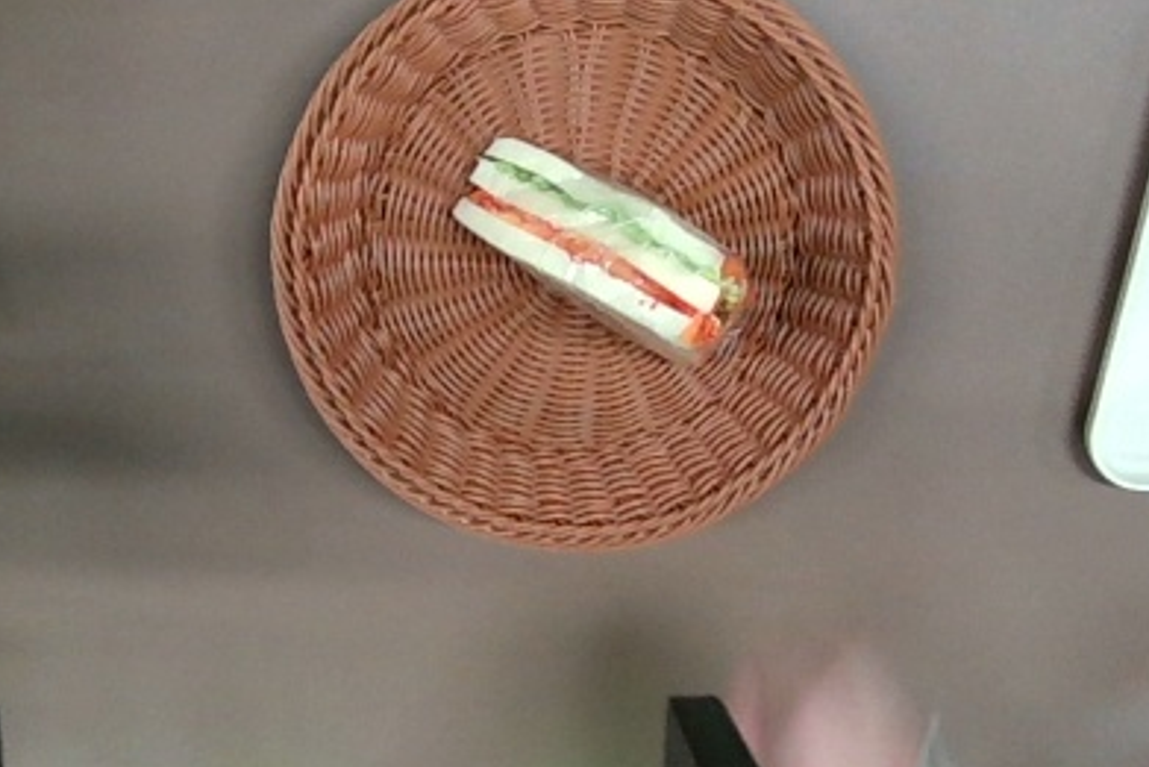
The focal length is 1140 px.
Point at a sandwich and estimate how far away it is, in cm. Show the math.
Position in the image: (603, 239)
Opposite edges: (569, 293), (633, 194)
Size in pixels = √((633 − 569)² + (293 − 194)²) = 118 px
Physical size ≈ 5.1 cm
Depth = focal length × physical size ÷ size in pixels = 1140 × 5.1 ÷ 118 = 49.3 cm
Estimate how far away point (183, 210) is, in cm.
58.8
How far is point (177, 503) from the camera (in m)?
0.635
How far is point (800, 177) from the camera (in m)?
0.560
